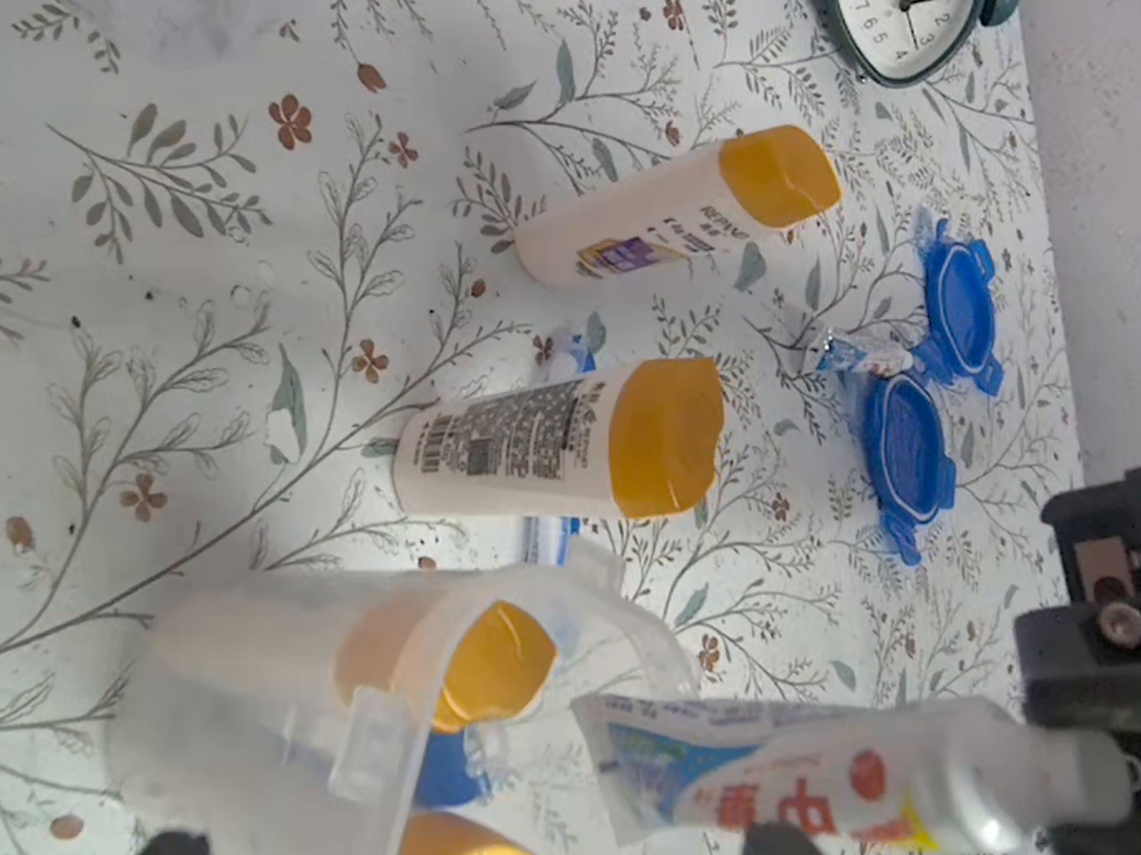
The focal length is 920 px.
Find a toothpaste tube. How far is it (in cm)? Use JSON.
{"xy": [936, 774], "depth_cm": 13.1}
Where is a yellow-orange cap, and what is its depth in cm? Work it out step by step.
Position in the image: (780, 172)
Endpoints: (734, 197), (825, 151)
Apparent size = sqrt((825 - 734)^2 + (197 - 151)^2) = 102 px
Actual size: about 3.2 cm
Distance from the camera = focal length * actual size / apparent size = 920 * 3.2 / 102 = 28.9 cm
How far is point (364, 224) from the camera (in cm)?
31.2
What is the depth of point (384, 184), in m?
0.319
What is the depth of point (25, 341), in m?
0.241
